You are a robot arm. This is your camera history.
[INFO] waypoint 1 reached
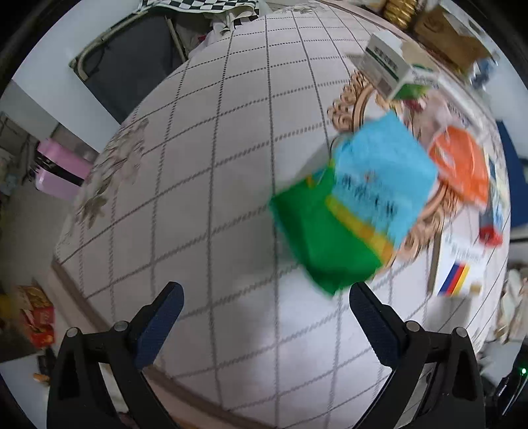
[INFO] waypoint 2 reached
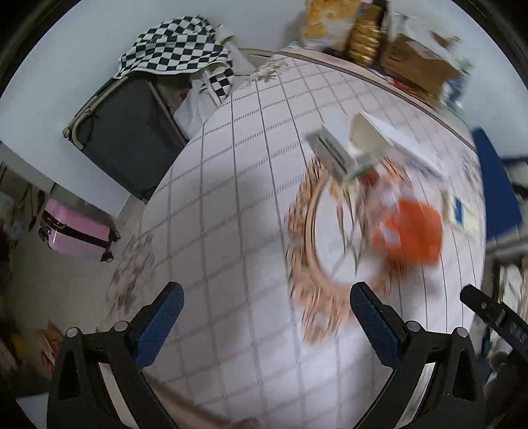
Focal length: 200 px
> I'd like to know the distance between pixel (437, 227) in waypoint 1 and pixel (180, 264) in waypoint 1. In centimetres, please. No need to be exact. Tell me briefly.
They're about 27 cm apart.
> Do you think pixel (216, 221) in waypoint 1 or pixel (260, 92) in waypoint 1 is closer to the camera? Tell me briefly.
pixel (216, 221) in waypoint 1
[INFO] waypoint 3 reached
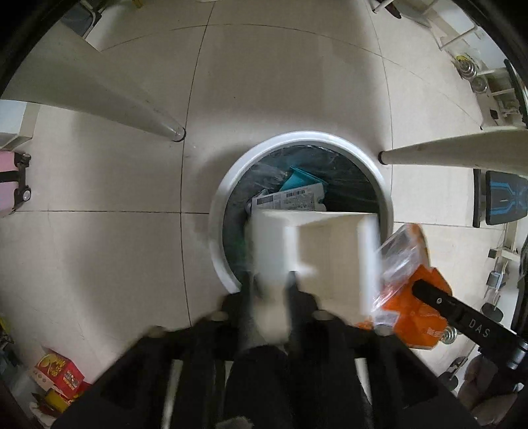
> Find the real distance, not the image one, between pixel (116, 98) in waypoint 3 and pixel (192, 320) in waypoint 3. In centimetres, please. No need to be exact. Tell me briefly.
Close to 57 cm.
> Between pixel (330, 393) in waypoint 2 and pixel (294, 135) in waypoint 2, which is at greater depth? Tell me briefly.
Looks like pixel (294, 135) in waypoint 2.
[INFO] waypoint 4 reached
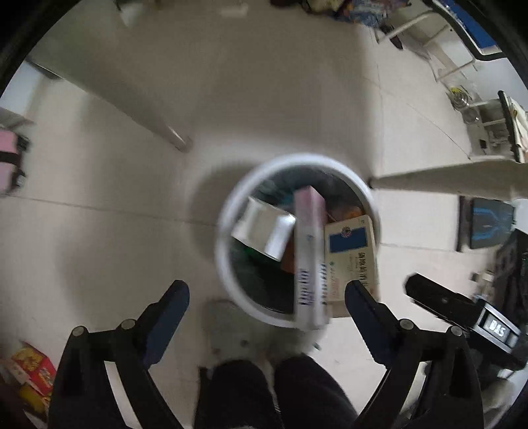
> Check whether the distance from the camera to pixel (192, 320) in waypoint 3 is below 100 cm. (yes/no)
Yes.
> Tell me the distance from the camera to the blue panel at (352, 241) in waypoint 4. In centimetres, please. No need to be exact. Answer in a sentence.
The camera is 26 cm from the blue panel at (352, 241) in waypoint 4.
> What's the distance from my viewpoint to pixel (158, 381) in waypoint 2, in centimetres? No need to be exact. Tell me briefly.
It's about 21 cm away.
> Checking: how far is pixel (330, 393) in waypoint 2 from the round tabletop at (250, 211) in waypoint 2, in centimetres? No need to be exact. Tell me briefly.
~29 cm
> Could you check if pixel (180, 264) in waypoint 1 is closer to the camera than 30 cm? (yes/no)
Yes.
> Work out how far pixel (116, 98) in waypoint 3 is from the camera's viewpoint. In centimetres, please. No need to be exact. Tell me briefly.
I'd estimate 16 cm.
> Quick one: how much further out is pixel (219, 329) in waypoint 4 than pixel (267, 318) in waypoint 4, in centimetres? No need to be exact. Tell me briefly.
My estimate is 22 cm.
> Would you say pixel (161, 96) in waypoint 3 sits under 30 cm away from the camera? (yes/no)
No.
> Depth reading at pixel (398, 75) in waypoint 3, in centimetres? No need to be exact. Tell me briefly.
Depth: 45 cm.
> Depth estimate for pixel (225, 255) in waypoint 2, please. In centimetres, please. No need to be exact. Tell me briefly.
It's 26 cm away.
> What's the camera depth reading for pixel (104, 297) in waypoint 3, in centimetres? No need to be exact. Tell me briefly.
I'd say 48 cm.
